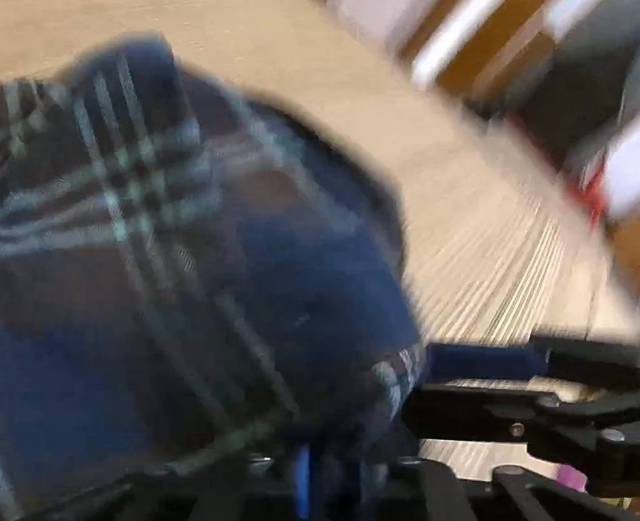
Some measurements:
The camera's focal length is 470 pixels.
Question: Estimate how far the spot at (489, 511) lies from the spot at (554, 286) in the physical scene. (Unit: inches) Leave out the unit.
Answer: 17.4

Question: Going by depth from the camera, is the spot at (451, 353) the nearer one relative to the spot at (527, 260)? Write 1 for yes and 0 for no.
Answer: 1

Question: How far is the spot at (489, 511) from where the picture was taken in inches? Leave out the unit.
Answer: 3.1

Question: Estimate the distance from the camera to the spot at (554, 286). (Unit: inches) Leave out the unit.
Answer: 18.1

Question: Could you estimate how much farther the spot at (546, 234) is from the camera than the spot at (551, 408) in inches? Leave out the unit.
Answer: 16.7

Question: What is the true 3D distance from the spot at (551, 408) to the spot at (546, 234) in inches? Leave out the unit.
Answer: 19.0

